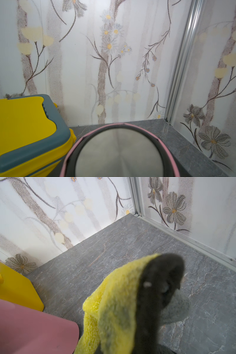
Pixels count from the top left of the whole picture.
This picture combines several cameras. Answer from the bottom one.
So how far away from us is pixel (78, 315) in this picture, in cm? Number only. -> 24.7
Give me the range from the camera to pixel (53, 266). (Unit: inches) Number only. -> 16.7
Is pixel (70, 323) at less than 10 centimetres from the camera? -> No
